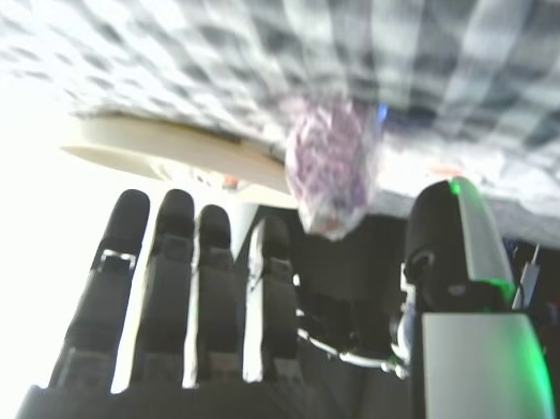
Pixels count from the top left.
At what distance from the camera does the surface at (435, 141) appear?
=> 15.5cm.
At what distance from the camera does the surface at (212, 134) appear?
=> 25.8cm.
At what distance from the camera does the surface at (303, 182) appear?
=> 14.0cm.
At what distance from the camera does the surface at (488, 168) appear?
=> 17.5cm.
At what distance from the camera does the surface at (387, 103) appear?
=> 12.5cm.
